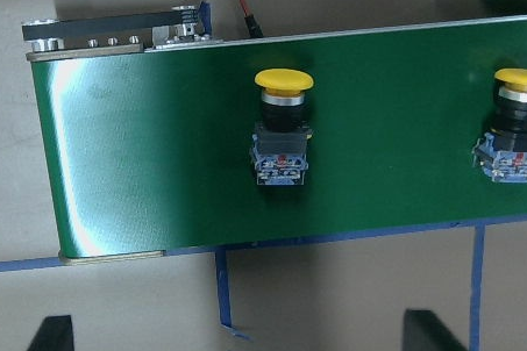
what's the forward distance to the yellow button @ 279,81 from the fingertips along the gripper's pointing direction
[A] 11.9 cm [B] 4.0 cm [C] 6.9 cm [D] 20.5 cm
[D] 20.5 cm
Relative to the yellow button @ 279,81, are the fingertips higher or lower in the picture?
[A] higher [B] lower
[B] lower
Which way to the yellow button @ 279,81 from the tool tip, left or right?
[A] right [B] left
[A] right
